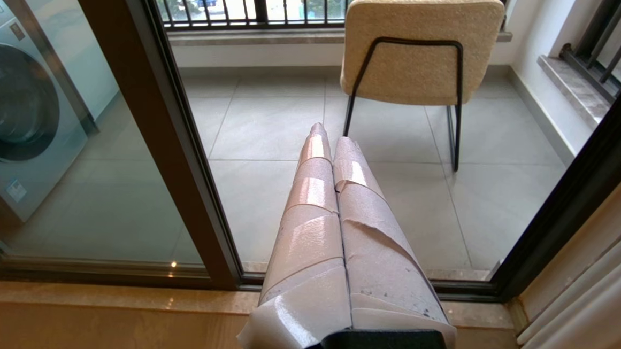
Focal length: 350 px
The camera is separated from the spot at pixel (289, 147) by 1.91 m.
In terms of distance to the camera, between the spot at pixel (365, 50) and the spot at pixel (326, 72) the larger belongs to the spot at pixel (326, 72).
Looking through the camera, the spot at pixel (247, 38) is about 2.27 m away.
The segment joining the spot at pixel (53, 273) and the spot at pixel (289, 147) has a length of 1.20 m.
The camera sees the spot at pixel (53, 273) at a depth of 1.29 m.
The picture puts the spot at pixel (563, 214) at a depth of 0.87 m.
The camera's distance to the spot at pixel (382, 99) comes out to 1.58 m.
The straight-line distance between the spot at pixel (382, 99) and the spot at pixel (563, 214) is 0.89 m.
